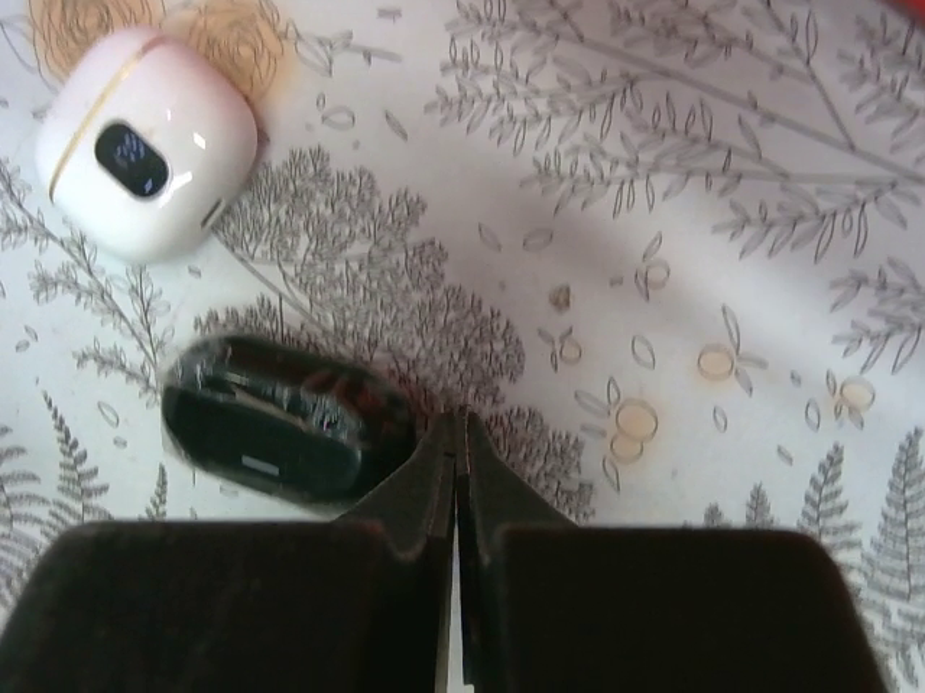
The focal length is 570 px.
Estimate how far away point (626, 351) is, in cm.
14.3
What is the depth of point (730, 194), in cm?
13.3
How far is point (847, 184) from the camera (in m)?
0.129
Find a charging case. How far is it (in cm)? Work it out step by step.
Location: (146, 147)
Opposite edges: (81, 230), (207, 64)
Span in pixels = sqrt((207 - 81)^2 + (230 - 64)^2) = 208 px
Real span ≈ 5.1 cm
Depth = focal length * real span / span in pixels = 570 * 5.1 / 208 = 14.0 cm
